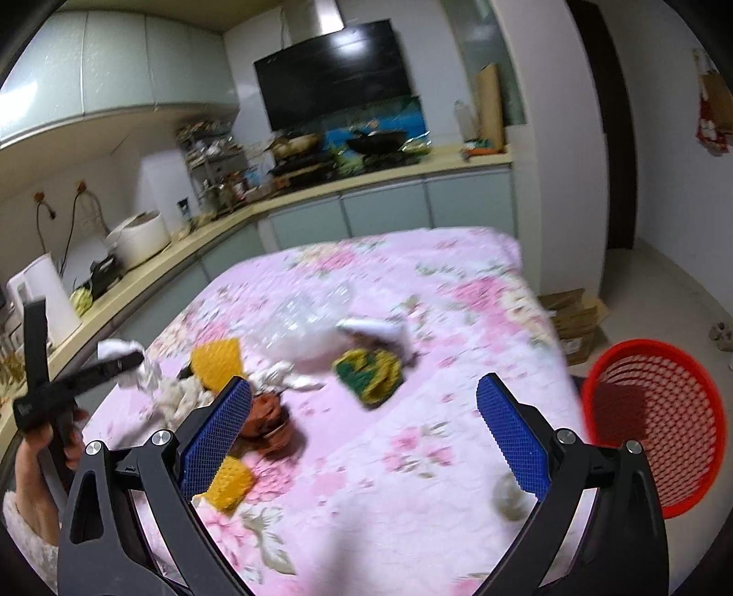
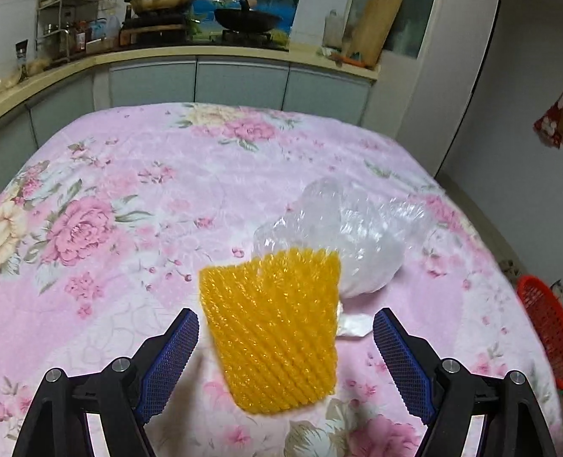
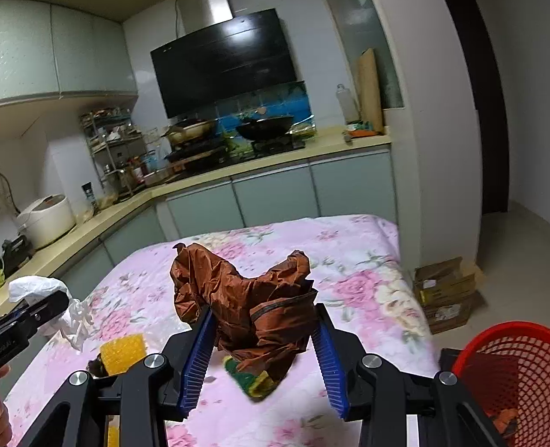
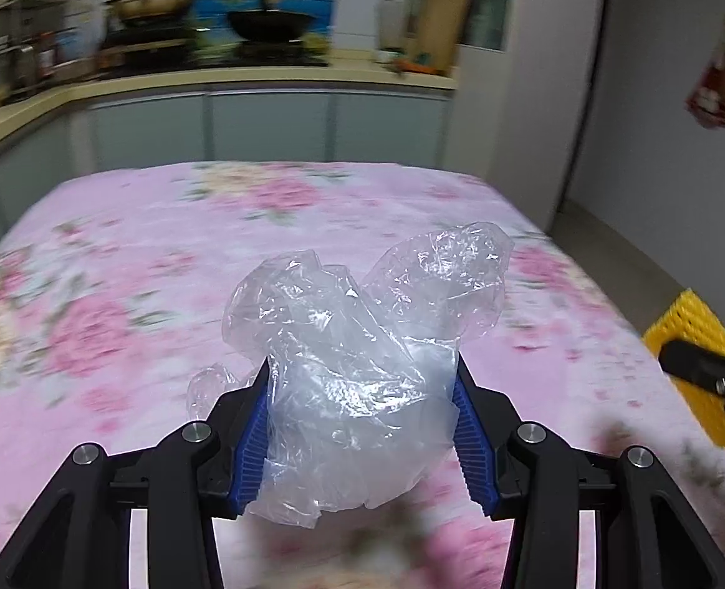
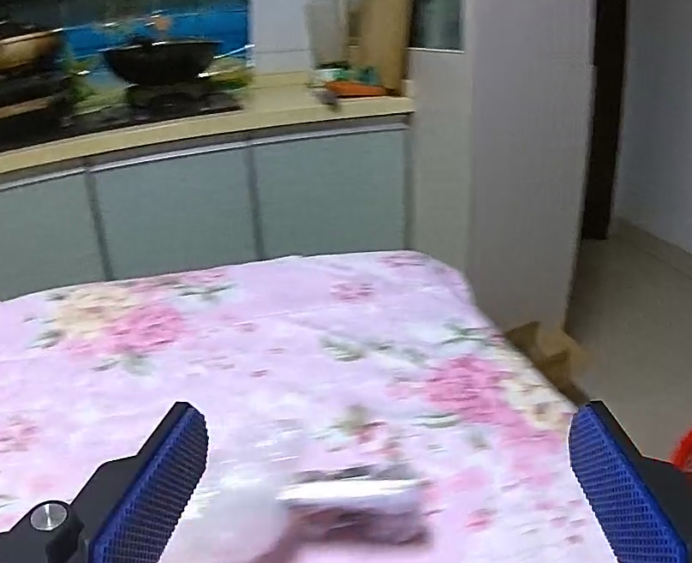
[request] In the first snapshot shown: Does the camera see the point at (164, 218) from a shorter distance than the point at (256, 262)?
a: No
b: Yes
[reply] a: No
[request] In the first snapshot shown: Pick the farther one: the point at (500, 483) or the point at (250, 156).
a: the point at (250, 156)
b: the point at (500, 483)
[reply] a: the point at (250, 156)
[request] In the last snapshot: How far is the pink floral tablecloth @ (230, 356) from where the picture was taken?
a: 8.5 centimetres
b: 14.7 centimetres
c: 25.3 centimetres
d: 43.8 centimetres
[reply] d: 43.8 centimetres
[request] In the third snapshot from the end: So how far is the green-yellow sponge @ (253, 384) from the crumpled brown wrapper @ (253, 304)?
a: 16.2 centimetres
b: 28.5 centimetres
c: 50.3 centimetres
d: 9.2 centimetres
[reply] a: 16.2 centimetres
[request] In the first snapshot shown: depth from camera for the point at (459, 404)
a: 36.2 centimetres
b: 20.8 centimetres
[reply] b: 20.8 centimetres
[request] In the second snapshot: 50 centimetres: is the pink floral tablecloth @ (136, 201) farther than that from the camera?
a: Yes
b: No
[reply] b: No
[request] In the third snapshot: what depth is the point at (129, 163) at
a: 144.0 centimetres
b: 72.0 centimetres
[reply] a: 144.0 centimetres
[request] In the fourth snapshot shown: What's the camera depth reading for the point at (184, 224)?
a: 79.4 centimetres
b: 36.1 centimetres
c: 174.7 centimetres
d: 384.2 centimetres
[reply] b: 36.1 centimetres
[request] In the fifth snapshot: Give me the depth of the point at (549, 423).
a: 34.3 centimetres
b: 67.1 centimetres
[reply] a: 34.3 centimetres
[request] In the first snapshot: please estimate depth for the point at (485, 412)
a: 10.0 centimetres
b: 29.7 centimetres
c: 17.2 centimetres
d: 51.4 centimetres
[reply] a: 10.0 centimetres
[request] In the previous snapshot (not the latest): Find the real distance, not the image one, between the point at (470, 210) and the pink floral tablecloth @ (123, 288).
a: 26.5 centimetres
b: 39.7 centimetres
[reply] b: 39.7 centimetres
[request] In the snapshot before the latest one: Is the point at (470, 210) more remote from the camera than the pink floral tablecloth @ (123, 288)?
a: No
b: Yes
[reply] b: Yes
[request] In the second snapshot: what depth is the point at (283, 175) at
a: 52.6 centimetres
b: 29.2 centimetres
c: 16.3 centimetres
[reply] b: 29.2 centimetres
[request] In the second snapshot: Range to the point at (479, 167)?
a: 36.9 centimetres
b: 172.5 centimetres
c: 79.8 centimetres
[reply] b: 172.5 centimetres
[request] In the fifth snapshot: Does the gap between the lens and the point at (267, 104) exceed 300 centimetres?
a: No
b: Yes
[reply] a: No
